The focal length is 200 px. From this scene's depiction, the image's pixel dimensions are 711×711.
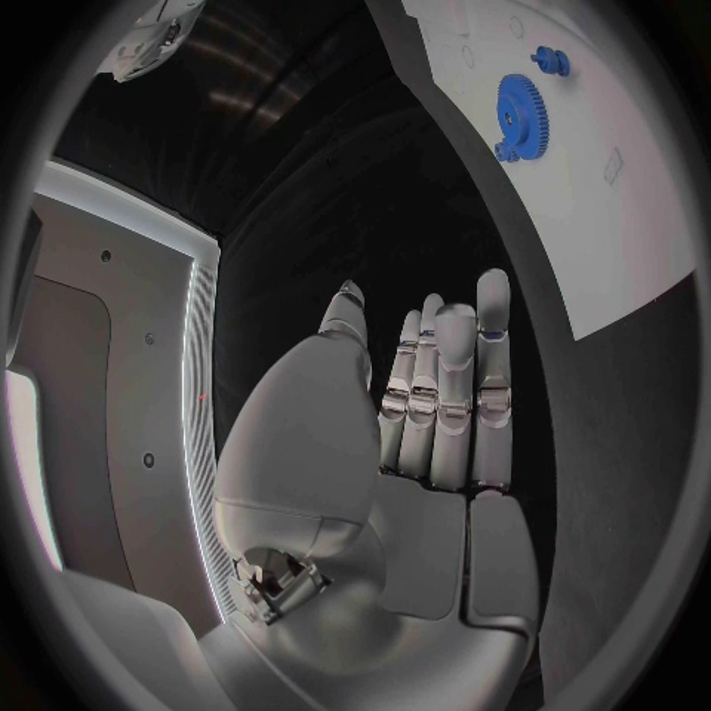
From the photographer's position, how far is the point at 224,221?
1160 millimetres

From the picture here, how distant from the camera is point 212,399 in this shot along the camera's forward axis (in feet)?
3.732

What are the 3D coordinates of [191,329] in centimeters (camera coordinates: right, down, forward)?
(-111.0, -13.6, 105.7)

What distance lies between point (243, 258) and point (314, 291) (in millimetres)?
633

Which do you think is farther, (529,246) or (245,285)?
(245,285)

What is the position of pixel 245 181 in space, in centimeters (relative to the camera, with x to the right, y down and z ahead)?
(-69.4, -85.5, 93.6)

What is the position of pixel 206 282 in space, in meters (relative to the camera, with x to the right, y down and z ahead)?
(-1.094, -0.422, 1.164)

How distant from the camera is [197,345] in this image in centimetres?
108.4

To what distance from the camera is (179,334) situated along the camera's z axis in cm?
98.3

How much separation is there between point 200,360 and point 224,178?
949 millimetres

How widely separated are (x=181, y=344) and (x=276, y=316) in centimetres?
87.0

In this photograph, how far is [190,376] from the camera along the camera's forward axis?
3.345 feet

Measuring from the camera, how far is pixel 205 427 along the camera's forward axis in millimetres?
1055

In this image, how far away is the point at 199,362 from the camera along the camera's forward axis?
1.082 meters

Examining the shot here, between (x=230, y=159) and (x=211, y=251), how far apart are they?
0.620 meters

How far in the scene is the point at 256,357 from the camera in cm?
79.7

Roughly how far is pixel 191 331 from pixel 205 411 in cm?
43.7

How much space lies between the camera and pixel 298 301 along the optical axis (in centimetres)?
66.2

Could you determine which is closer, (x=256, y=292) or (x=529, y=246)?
(x=529, y=246)

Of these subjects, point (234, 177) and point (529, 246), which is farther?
point (234, 177)

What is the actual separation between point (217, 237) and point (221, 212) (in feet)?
0.729
